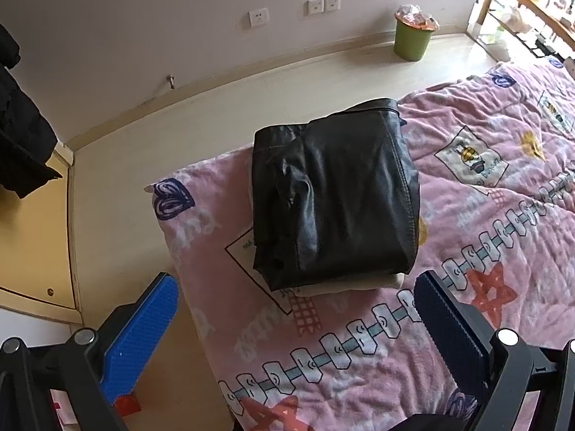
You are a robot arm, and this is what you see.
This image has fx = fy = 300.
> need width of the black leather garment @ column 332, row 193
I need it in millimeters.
310 mm or so.
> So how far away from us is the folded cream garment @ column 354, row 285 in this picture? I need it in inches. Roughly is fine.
About 19 in.
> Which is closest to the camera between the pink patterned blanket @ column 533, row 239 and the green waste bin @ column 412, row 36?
The pink patterned blanket, it seems.
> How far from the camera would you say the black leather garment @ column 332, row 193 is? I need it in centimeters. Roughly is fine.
Estimated at 51 cm.
